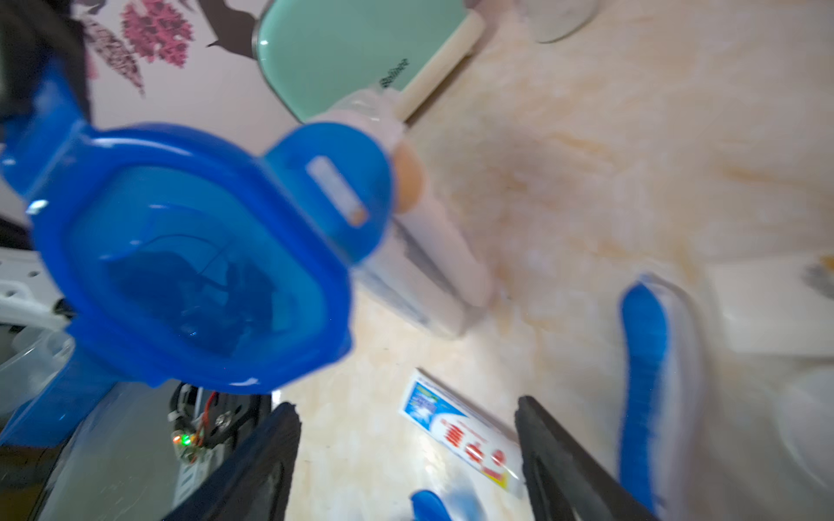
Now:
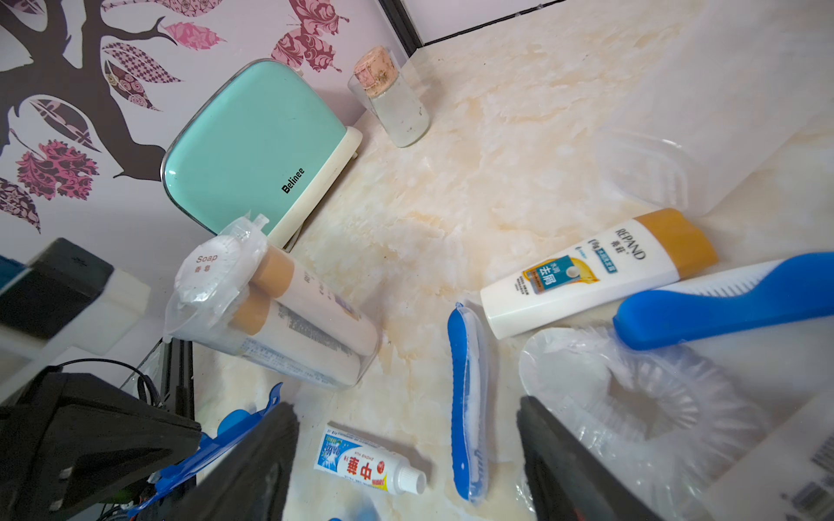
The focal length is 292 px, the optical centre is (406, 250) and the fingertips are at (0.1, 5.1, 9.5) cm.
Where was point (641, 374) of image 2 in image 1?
out of view
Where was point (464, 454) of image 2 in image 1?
[648, 500]
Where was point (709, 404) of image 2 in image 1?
out of view
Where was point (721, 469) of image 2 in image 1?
out of view
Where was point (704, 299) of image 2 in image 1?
out of view
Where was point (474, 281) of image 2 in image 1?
[669, 248]
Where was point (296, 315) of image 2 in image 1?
[413, 240]
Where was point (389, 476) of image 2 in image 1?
[511, 474]
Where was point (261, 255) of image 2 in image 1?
[395, 147]
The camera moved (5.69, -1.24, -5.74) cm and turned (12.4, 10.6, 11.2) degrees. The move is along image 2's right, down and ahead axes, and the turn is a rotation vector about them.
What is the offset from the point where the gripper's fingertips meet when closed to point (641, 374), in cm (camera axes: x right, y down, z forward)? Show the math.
Match in image 1: out of view, so can't triangulate
Depth ≈ 14.2 cm
Right of the camera ≈ 11.5 cm
Down from the camera ≈ 5.6 cm
From the fingertips = (right, down, depth) - fingertips = (11.5, 5.6, 14.2) - (0.1, 5.1, 9.5) = (11.4, 0.5, 4.7) cm
Is that point where the fingertips would close? no
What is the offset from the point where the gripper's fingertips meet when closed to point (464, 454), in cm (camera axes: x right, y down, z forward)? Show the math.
Match in image 1: (648, 500)
Lens distortion: small
With the camera's turn undone = (648, 500) rotated by (-12.4, -10.6, -11.2) degrees = (655, 526)
Parallax in x = 655 - 464 = 191 px
Pixels from centre = 655 - 406 = 249 px
Depth = (focal length · move right - pixels from centre · move ahead) / parallax = (292 · 5.69 - 249 · (-5.74)) / 191 = (1661.48 - (-1429.26)) / 191 = 3090.74 / 191 = 16.2 cm
Right of the camera ≈ 3.3 cm
Down from the camera ≈ 10.6 cm
From the fingertips = (right, down, depth) - fingertips = (3.3, 10.6, 16.2) - (0.1, 5.1, 9.5) = (3.2, 5.5, 6.7) cm
Is that point where the fingertips would close? no
